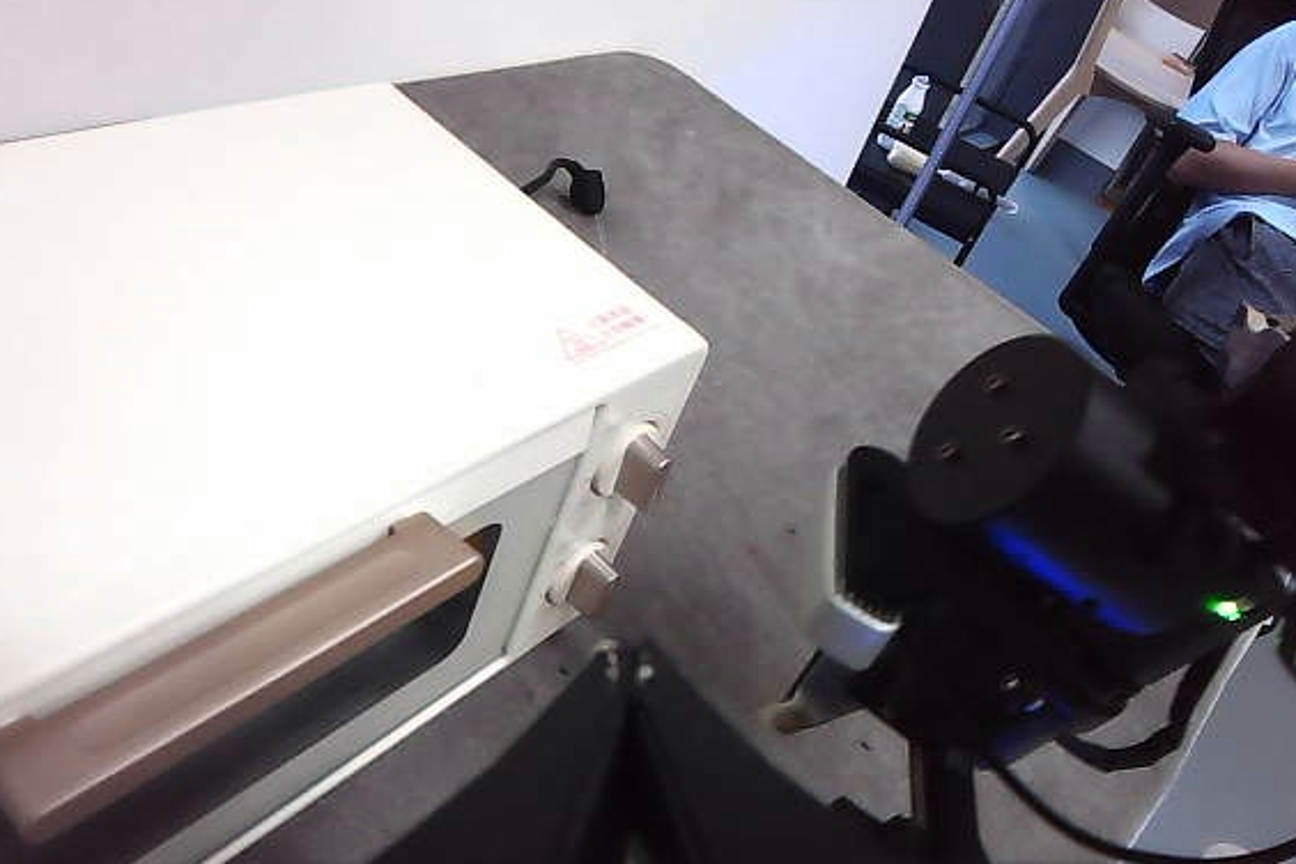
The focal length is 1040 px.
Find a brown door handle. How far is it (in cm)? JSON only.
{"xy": [47, 770], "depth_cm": 23.5}
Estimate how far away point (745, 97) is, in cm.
135.5
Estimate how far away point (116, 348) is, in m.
0.32
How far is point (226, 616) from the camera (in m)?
0.28
